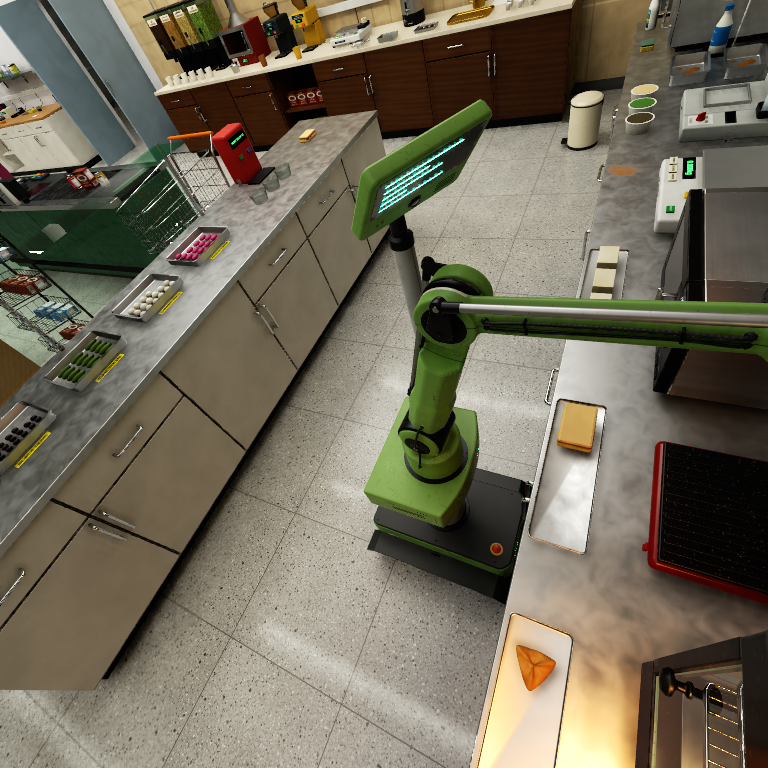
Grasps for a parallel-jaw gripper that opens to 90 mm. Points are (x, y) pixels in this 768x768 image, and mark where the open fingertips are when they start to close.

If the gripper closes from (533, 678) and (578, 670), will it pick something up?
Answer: No

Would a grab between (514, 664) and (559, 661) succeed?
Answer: Yes

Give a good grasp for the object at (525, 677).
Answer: [[514, 640], [551, 682]]

